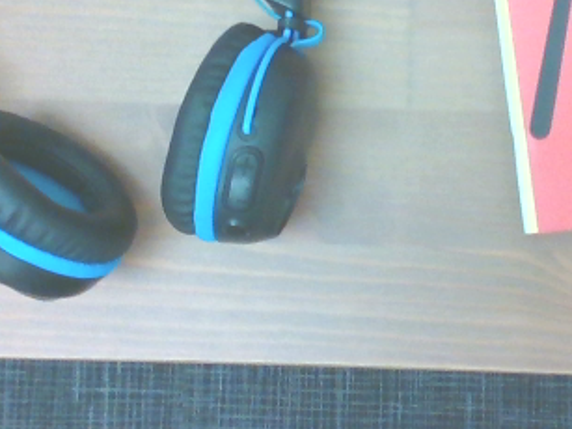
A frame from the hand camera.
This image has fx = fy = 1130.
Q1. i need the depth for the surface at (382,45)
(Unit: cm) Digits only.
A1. 39.3

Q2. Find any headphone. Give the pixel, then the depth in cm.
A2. (231,142), 34.4 cm

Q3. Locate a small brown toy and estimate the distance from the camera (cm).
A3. Can't see any small brown toy.

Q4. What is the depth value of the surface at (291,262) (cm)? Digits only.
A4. 40.0

